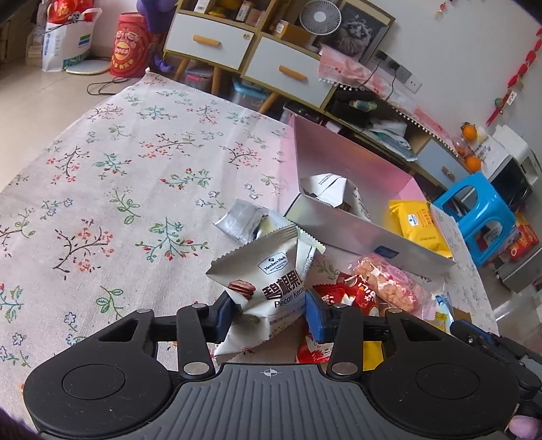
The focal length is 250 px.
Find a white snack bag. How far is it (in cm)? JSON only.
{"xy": [258, 274], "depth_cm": 13.7}
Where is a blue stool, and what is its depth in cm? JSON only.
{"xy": [488, 210], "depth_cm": 81.5}
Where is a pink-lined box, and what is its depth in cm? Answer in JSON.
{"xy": [313, 150], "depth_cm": 37.7}
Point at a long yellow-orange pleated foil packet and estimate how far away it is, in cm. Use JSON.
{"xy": [418, 228], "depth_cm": 30.1}
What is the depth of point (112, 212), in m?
0.18
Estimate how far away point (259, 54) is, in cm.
83.7
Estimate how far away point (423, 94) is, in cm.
106.3
